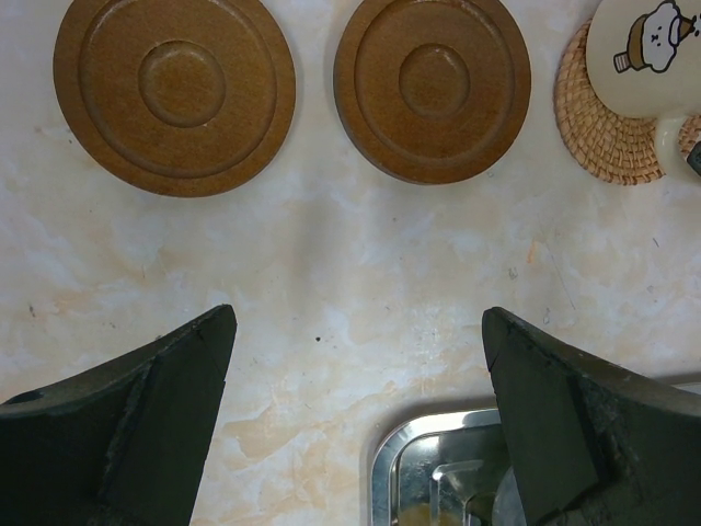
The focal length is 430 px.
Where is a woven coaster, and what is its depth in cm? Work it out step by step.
Location: (597, 126)
Edges: (562, 58), (642, 182)
Size in pixels = √((642 - 562)² + (182 - 58)²) = 148 px
True size ≈ 9.3 cm
Depth = focal length · true size / size in pixels = 430 · 9.3 / 148 = 27.0 cm
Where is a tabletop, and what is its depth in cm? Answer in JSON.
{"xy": [351, 252], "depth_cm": 24.0}
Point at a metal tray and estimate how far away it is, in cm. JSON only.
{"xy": [395, 455], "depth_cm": 25.0}
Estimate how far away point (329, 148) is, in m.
0.230
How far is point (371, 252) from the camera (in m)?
0.242
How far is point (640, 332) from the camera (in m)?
0.285
